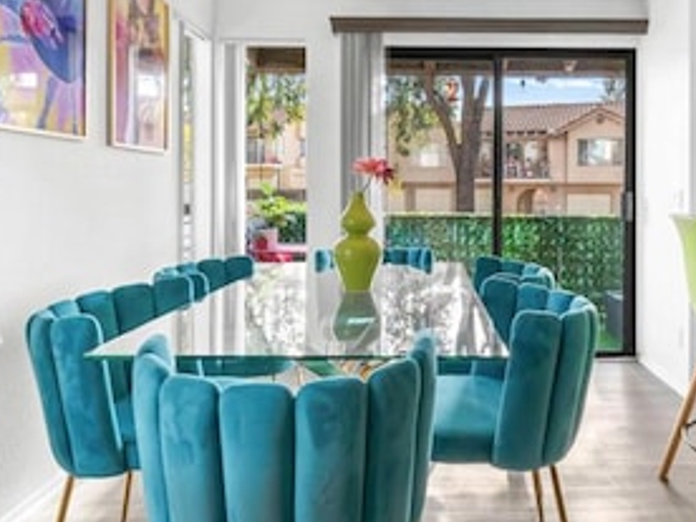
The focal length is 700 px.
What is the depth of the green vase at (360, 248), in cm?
245.3
